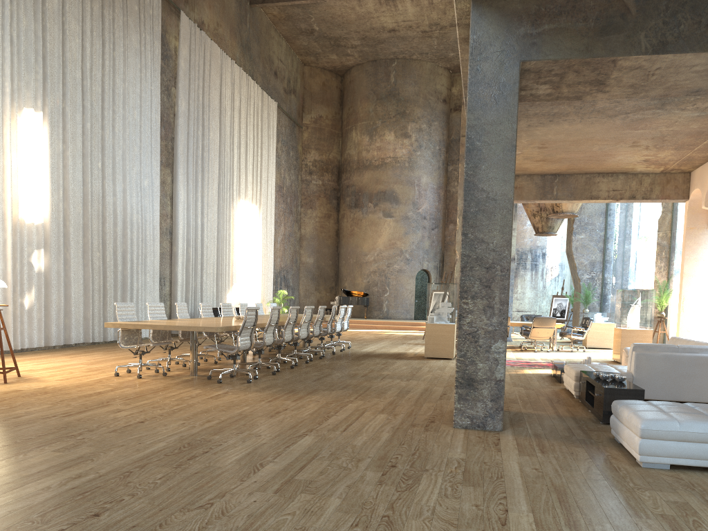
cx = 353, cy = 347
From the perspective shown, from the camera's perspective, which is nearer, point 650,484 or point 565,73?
point 650,484

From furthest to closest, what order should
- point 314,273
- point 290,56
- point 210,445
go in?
point 314,273 → point 290,56 → point 210,445

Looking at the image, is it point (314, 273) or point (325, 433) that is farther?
point (314, 273)

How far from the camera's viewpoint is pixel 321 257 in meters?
28.3

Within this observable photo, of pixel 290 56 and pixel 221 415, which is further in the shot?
pixel 290 56

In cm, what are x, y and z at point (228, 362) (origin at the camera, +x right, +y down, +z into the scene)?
(-219, 26, 1060)

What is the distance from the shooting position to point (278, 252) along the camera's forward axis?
2496cm

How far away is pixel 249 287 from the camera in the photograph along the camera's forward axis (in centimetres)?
2161

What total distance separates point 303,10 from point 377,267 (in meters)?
10.3

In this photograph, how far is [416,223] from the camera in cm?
2681

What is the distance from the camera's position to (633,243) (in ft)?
89.3

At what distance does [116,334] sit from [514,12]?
1132cm

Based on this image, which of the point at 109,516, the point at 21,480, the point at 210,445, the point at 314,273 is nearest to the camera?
the point at 109,516

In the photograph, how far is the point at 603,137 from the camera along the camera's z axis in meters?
9.71

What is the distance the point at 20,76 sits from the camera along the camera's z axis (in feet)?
35.3

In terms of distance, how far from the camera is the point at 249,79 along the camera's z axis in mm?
20747

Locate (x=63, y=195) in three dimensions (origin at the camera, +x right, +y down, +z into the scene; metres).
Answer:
(-5.77, -3.02, 12.06)

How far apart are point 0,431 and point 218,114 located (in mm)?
15727

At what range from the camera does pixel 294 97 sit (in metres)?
26.2

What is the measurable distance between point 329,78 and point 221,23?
381 inches

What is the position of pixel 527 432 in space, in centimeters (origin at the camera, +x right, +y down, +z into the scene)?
(158, 77, 552)

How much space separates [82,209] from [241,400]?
812 cm

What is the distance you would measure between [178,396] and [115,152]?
8909 millimetres
